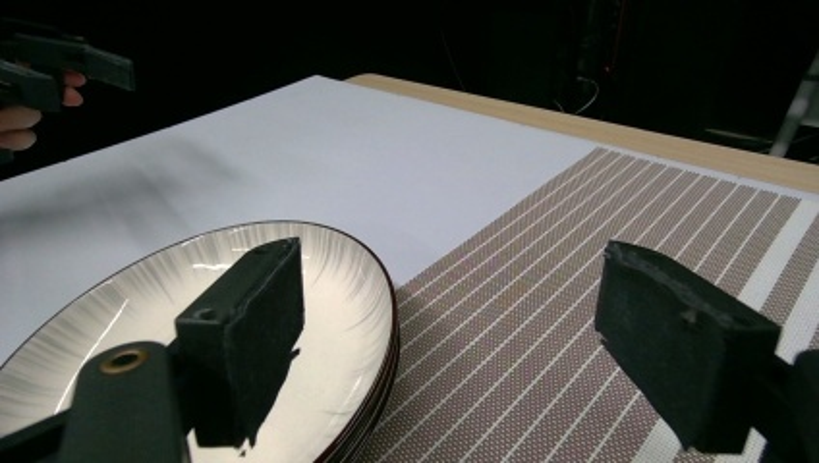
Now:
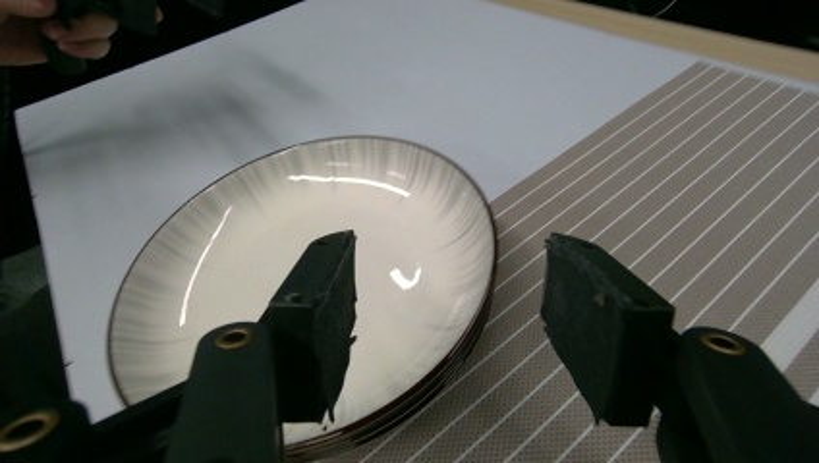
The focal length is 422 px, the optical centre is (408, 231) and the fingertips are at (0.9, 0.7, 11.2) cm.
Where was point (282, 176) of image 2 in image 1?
[195, 262]
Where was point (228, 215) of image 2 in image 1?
[128, 305]
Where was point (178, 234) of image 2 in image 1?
[69, 327]
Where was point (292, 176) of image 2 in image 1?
[205, 262]
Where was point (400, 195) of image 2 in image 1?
[313, 278]
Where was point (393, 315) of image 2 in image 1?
[295, 400]
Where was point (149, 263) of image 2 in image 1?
[26, 361]
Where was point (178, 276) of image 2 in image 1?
[60, 373]
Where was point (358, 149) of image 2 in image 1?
[273, 233]
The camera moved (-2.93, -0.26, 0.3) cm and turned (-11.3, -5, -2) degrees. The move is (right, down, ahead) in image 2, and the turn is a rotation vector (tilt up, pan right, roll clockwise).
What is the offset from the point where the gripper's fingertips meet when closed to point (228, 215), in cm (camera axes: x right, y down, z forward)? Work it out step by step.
Same point in image 1: (128, 305)
Lens distortion: small
Corrected for the turn = (128, 305) rotated by (11.3, 5, 2) degrees = (180, 211)
Parallax in x = 180 − 228 = -48 px
Pixels from centre = 180 − 408 = -228 px
Depth = (focal length × move right − pixels from centre × move ahead) / parallax = (422 × (-2.93) − (-228) × 0.3) / (-48) = (-1236.46 − (-68.4)) / (-48) = -1168.06 / (-48) = 24.3 cm
Right of the camera = (x − centre x) × depth / focal length = (228 − 408) × 24.3 / 422 = -10.4 cm
Down from the camera = (y − centre y) × depth / focal length = (215 − 231) × 24.3 / 422 = -0.9 cm
From the fingertips = (right, down, depth) − fingertips = (-10.4, -0.9, 24.3) − (0.9, 0.7, 11.2) = (-11.3, -1.6, 13.1) cm
Between the fingers? no
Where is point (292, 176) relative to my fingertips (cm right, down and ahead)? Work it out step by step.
Same point in image 1: (205, 262)
Lens distortion: small
Corrected for the turn = (205, 262) rotated by (11.3, 5, 2) degrees = (248, 173)
Parallax in x = 248 − 292 = -44 px
Pixels from centre = 248 − 408 = -160 px
Depth = (focal length × move right − pixels from centre × move ahead) / parallax = (422 × (-2.93) − (-160) × 0.3) / (-44) = (-1236.46 − (-48)) / (-44) = -1188.46 / (-44) = 27.0 cm
Right of the camera = (x − centre x) × depth / focal length = (292 − 408) × 27.0 / 422 = -7.4 cm
Down from the camera = (y − centre y) × depth / focal length = (176 − 231) × 27.0 / 422 = -3.5 cm
From the fingertips = (right, down, depth) − fingertips = (-7.4, -3.5, 27.0) − (0.9, 0.7, 11.2) = (-8.3, -4.2, 15.8) cm
Between the fingers? no
